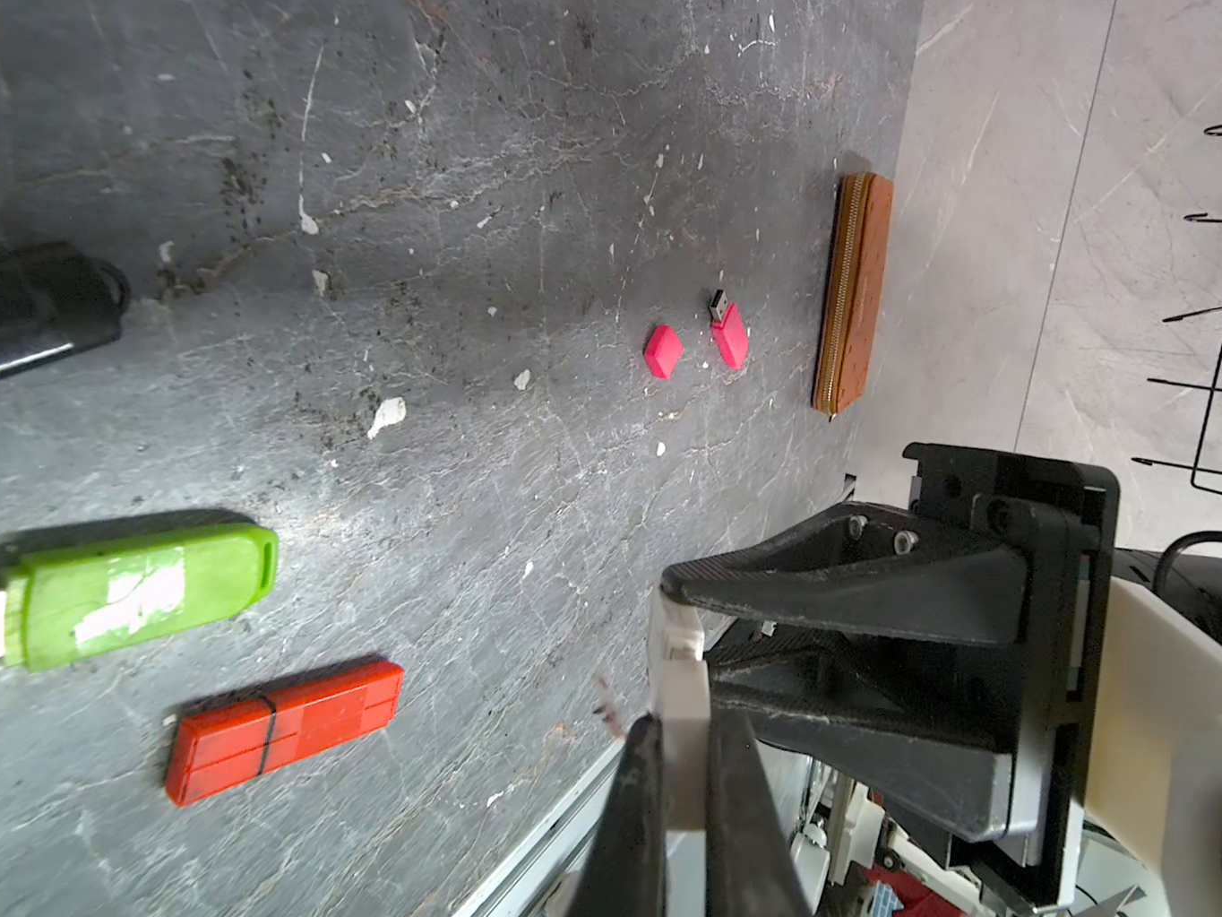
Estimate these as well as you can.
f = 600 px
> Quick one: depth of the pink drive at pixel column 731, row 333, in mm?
around 344 millimeters
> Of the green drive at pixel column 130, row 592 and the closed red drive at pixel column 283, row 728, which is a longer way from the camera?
the closed red drive
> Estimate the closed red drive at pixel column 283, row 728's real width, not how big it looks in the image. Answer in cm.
around 1.9 centimeters
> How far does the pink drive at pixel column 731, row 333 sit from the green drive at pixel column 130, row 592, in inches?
around 10.8 inches
